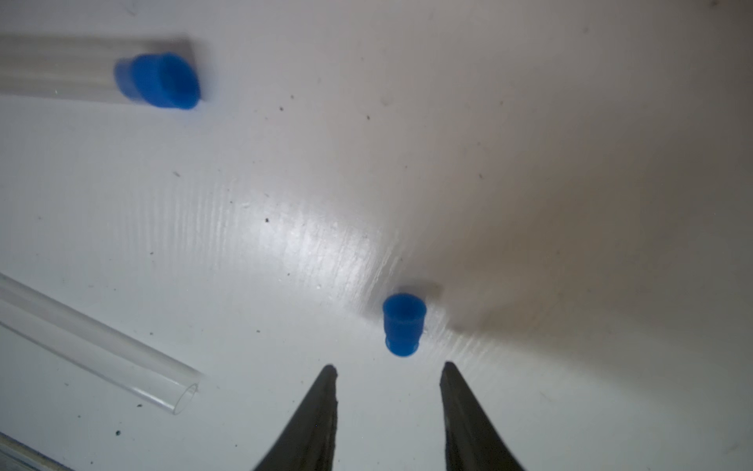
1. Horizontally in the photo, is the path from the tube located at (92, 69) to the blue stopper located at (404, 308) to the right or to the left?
right
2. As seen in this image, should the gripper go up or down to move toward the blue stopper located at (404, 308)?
up
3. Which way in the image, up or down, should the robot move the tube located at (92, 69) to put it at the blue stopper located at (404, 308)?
down
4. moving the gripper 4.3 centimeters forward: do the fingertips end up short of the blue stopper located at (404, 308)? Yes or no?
no
